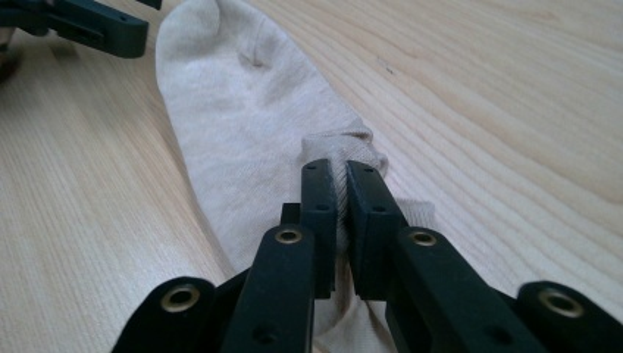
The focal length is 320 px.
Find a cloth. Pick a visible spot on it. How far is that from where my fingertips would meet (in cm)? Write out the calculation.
Where the fingertips would meet: at (336, 194), depth ≈ 11.2 cm
Cloth: at (262, 119), depth ≈ 16.8 cm
Ahead = object depth − fingertip depth = 16.8 − 11.2 = 5.6 cm
Right of the fingertips ≈ -3.4 cm
Down from the fingertips ≈ -3.6 cm
Distance = √(ahead² + right² + down²) = √(5.6² + (-3.4)² + (-3.6)²) = 7.5 cm
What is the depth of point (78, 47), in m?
0.230
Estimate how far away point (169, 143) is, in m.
0.180
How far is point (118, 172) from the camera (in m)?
0.172
